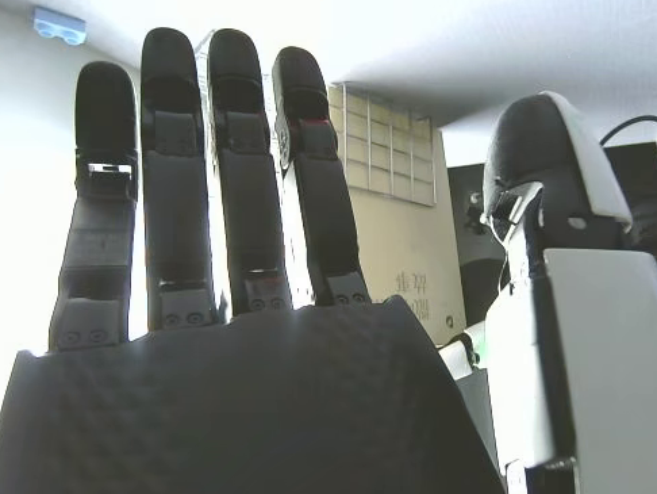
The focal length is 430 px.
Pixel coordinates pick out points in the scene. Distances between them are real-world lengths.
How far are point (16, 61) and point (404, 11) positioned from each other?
0.886 ft

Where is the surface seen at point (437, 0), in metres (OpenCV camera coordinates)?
(0.071, -0.161, 0.278)

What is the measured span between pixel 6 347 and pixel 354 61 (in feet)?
1.09

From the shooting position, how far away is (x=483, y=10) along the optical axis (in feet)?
0.93

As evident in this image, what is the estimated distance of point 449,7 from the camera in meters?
0.28

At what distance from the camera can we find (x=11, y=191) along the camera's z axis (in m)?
0.30

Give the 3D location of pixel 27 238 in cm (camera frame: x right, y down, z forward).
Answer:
(-21.1, -0.6, 30.6)

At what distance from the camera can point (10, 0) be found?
0.955 feet

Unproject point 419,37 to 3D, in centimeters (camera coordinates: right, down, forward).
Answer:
(6.8, -15.6, 31.9)

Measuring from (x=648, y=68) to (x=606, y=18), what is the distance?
0.294 ft

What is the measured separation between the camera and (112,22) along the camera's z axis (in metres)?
0.32

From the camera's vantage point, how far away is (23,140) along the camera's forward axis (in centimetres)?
30.5

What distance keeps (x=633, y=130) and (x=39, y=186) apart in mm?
552

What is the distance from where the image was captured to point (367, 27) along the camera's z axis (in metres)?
0.31

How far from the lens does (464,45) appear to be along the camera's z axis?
32.3 centimetres

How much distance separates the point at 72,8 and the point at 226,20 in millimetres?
105

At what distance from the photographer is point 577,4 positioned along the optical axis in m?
0.27
